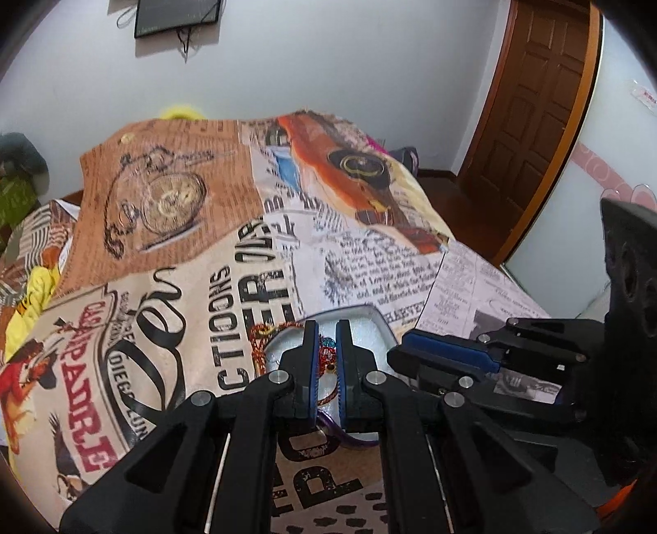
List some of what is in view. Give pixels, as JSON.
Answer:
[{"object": "wooden door", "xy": [529, 110]}]

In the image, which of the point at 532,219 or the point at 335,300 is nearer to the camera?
the point at 335,300

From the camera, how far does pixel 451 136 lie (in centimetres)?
169.1

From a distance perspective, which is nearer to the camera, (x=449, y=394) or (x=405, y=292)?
(x=449, y=394)

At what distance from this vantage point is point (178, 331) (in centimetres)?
19.1

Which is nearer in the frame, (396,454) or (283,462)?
(396,454)

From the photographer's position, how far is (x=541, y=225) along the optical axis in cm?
84.4

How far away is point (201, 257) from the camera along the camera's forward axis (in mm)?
251

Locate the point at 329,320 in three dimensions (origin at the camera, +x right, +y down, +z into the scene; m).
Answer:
(0.000, 0.039, 0.176)

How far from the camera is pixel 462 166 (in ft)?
5.980

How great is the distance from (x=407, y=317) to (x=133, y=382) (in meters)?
0.247

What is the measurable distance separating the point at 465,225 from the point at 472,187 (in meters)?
0.516

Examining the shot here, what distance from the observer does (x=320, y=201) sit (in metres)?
0.387

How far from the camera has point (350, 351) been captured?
0.310 feet

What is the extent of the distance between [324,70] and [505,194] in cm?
151.3

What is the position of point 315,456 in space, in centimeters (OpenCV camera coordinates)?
(-0.9, 12.3, 12.7)

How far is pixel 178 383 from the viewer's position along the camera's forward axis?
0.469ft

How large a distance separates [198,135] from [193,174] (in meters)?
0.182
